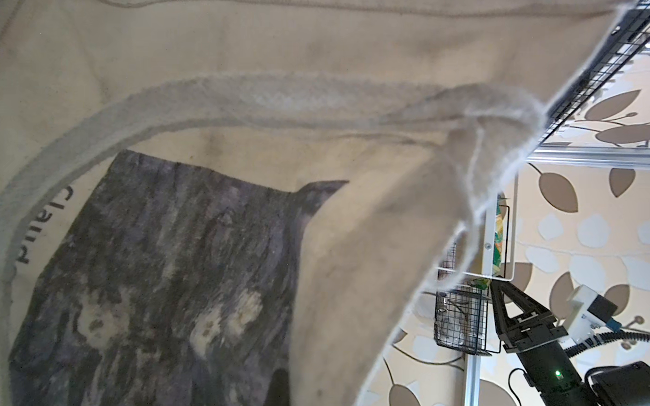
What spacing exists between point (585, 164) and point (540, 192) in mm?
125

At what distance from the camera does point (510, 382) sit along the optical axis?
0.79 metres

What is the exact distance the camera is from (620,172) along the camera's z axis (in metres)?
0.86

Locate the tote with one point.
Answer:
(191,34)

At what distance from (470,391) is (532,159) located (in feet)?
1.97

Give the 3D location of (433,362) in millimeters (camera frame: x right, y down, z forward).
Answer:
(284, 399, 835)

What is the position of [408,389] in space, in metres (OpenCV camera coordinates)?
(0.220, 0.470, 0.834)

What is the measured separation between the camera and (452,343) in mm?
780

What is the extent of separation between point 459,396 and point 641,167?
0.70 meters

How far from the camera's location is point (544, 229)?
0.85 metres

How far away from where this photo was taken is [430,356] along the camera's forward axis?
840 millimetres

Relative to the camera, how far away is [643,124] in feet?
2.41

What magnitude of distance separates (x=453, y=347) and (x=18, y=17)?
886mm

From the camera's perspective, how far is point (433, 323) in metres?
0.86

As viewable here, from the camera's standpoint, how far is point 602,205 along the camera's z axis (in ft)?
2.77
